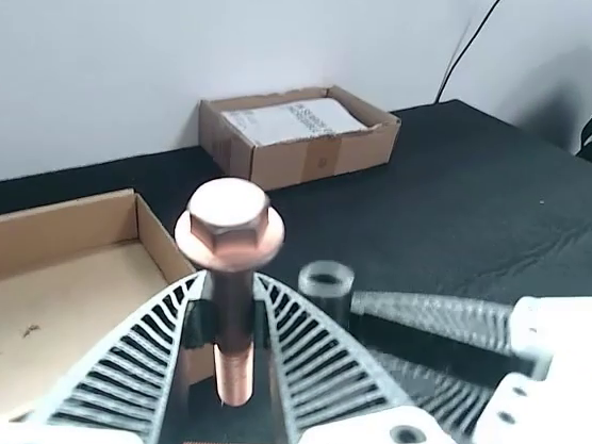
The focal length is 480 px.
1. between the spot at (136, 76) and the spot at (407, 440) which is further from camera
The spot at (136, 76).
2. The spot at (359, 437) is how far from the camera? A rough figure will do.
7 cm.
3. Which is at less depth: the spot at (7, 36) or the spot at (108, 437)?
The spot at (108, 437).
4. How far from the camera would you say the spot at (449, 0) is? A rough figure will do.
61 cm.
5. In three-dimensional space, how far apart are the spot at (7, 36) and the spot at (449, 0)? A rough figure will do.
50 cm.
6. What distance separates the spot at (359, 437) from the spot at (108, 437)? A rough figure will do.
4 cm.
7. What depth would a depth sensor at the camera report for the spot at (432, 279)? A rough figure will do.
40 cm.
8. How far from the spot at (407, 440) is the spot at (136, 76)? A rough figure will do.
44 cm.
